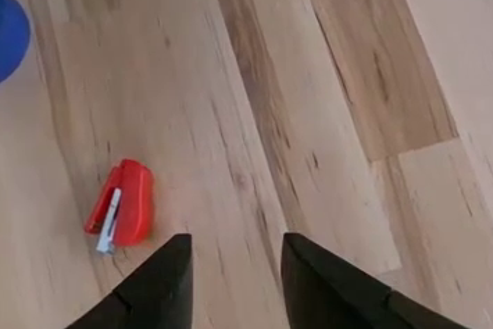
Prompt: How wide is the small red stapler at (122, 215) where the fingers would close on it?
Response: Around 0.028 m, I'd say.

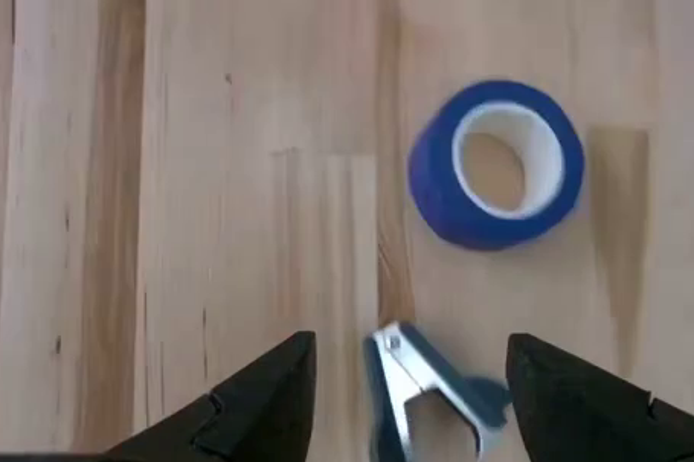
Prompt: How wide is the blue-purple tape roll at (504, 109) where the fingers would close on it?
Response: Around 0.065 m, I'd say.

